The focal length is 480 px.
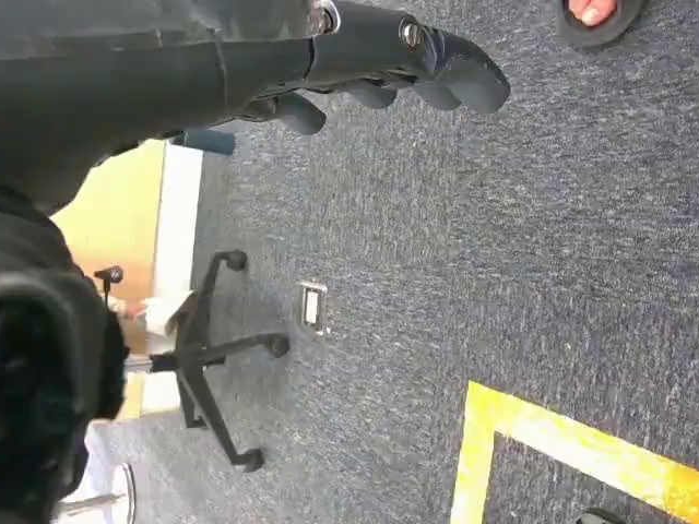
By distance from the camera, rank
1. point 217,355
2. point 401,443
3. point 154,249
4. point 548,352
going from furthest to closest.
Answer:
point 154,249 > point 217,355 > point 401,443 > point 548,352

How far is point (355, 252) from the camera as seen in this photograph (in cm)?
101.3

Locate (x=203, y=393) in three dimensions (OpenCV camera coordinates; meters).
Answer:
(-0.419, 0.381, 1.396)

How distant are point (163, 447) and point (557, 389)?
1.918 m

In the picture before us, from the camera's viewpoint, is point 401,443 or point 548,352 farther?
point 401,443

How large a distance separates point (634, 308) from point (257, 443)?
112.4 cm

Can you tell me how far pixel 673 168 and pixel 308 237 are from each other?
804 mm

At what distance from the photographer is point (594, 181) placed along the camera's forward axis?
0.597 m

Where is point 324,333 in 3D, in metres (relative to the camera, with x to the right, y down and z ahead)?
(-0.055, 0.165, 1.102)

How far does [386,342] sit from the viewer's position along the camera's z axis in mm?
929

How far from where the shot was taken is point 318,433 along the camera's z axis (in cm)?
112.2

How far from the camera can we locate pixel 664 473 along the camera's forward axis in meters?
0.526

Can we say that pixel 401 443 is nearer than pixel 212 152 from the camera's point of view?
Yes

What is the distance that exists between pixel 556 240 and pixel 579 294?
0.080 m

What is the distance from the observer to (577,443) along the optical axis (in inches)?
24.10

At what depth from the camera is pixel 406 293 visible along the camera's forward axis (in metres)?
0.880

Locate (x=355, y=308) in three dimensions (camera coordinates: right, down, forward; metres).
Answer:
(0.015, 0.098, 1.009)

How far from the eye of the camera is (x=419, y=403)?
33.55 inches

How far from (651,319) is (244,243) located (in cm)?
116.3

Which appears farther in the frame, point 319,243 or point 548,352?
point 319,243

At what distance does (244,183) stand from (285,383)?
2.050 ft

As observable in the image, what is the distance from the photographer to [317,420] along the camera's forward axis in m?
1.128

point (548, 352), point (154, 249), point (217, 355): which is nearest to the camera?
point (548, 352)
